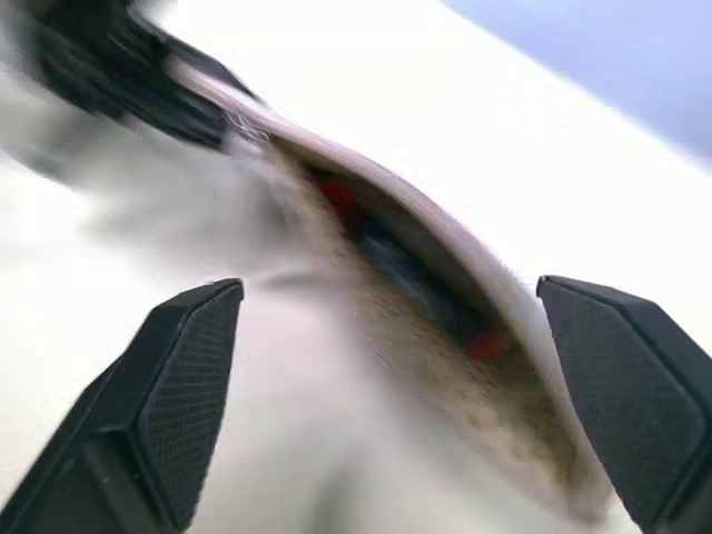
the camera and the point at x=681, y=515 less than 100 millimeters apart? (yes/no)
Yes
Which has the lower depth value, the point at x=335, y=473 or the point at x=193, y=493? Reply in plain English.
That would be the point at x=193, y=493.
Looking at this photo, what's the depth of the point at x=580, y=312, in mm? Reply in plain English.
Looks like 85 millimeters.
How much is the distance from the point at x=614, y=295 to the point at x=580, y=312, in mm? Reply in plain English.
Just about 9 millimeters.
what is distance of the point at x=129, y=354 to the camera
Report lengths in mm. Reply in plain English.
The point at x=129, y=354 sits about 65 millimeters away.
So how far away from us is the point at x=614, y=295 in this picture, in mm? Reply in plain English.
About 77 millimeters.
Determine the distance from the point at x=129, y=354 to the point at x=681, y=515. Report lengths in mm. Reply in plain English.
Straight line: 83 millimeters.
